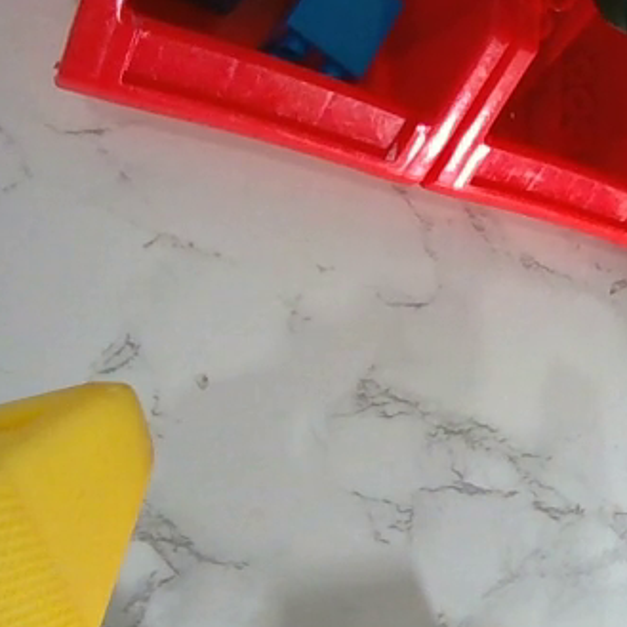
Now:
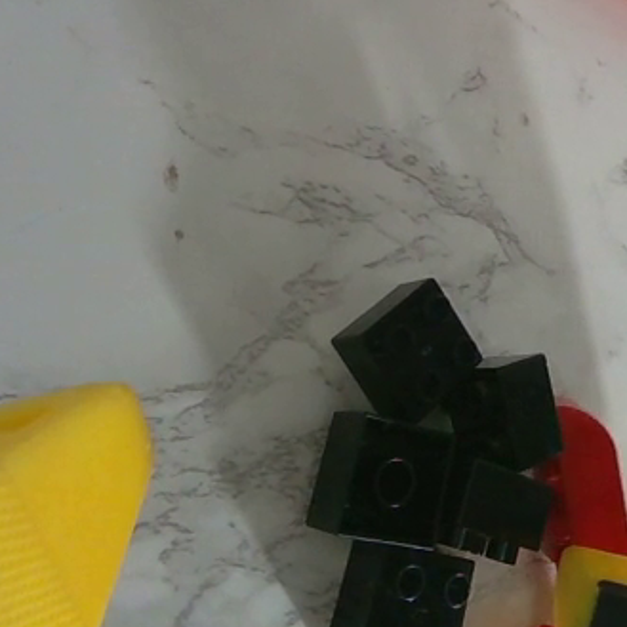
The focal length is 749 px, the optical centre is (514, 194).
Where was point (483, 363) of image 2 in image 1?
out of view
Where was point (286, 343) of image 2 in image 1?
out of view
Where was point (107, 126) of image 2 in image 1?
out of view
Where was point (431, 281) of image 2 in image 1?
out of view
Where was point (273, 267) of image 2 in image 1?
out of view
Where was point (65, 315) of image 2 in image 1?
out of view
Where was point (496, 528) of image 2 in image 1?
out of view
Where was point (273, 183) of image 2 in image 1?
out of view
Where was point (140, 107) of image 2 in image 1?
out of view
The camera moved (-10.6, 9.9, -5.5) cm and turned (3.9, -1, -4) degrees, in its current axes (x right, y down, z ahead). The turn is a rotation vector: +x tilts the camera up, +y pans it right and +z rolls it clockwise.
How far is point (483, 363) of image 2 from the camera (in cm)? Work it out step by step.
Same point in image 1: out of view, so can't triangulate
Depth by eye: about 24.2 cm
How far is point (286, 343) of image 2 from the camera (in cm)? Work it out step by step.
Same point in image 1: out of view, so can't triangulate
Depth by eye: about 21.6 cm
